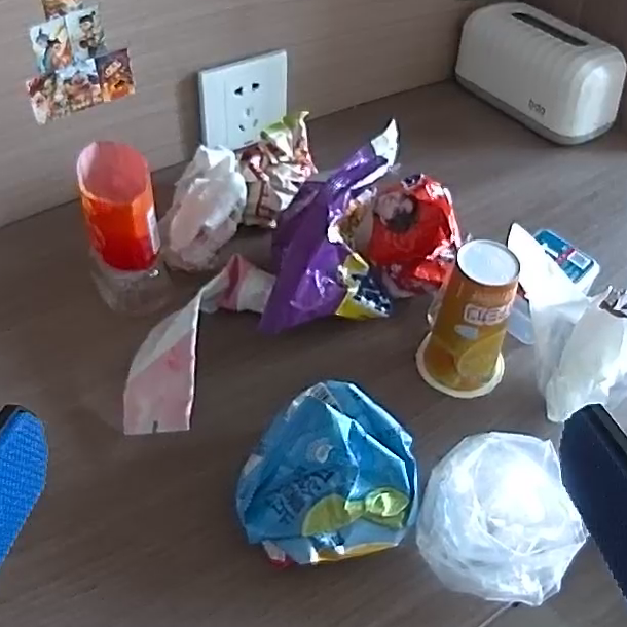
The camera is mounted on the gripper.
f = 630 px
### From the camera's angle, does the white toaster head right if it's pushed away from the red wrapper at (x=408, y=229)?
yes

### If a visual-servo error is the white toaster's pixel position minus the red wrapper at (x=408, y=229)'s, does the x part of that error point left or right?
right

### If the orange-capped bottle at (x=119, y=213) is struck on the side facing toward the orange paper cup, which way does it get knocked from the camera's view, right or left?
left

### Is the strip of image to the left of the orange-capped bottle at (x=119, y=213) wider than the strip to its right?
no

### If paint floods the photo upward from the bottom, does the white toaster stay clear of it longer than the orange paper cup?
yes

